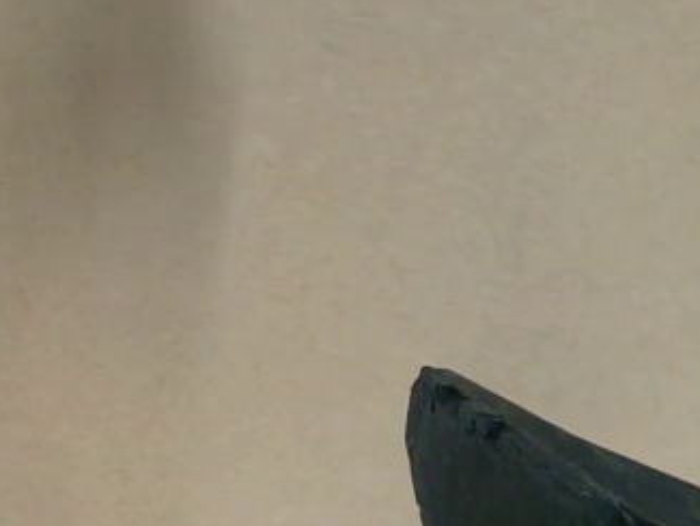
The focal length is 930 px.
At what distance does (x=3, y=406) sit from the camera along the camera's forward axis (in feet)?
0.718

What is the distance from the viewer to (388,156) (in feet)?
0.738

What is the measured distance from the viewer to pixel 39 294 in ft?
0.689

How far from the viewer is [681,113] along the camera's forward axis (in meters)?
0.246

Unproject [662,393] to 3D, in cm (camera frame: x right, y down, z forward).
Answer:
(8.5, 3.7, 28.5)

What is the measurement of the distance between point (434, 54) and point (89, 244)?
8.9 cm

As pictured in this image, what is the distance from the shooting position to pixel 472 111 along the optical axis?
22.7 cm

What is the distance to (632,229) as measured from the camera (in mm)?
257

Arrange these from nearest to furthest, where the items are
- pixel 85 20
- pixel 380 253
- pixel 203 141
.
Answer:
pixel 85 20, pixel 203 141, pixel 380 253

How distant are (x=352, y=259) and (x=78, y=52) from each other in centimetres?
8.4

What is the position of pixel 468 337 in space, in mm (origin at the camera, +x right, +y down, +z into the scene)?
(29, 19, 255)

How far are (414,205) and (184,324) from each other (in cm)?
6.3

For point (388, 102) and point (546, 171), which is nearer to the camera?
point (388, 102)

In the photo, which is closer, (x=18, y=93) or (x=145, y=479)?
(x=18, y=93)

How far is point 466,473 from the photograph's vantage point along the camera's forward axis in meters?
0.129

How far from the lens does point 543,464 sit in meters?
0.106

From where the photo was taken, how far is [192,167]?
0.687 ft

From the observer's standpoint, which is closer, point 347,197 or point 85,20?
point 85,20

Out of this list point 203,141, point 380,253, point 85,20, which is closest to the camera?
point 85,20

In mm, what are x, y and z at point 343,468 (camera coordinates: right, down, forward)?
(-3, 57, 261)

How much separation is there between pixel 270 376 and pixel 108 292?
4.9 centimetres

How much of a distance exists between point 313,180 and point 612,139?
0.245ft

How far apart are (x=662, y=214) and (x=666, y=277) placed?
0.019 m
